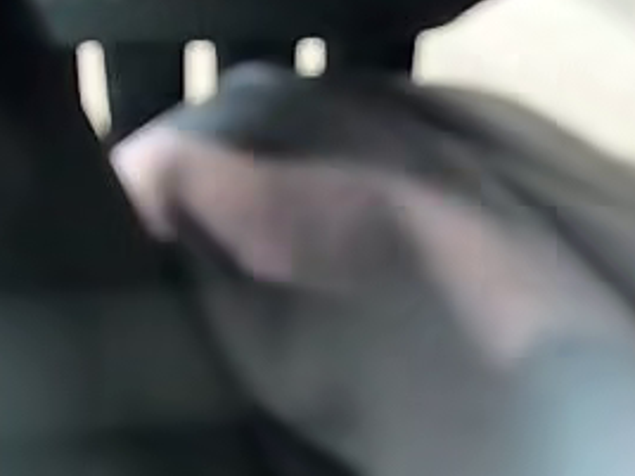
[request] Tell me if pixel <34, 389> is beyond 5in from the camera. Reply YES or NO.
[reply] NO
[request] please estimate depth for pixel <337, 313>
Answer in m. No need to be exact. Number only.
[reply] 0.09
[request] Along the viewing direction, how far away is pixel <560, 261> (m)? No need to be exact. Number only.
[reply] 0.09
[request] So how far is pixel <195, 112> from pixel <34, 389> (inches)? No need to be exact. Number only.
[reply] 2
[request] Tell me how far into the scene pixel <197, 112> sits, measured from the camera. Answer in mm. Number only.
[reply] 106
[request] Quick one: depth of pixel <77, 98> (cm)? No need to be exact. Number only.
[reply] 7
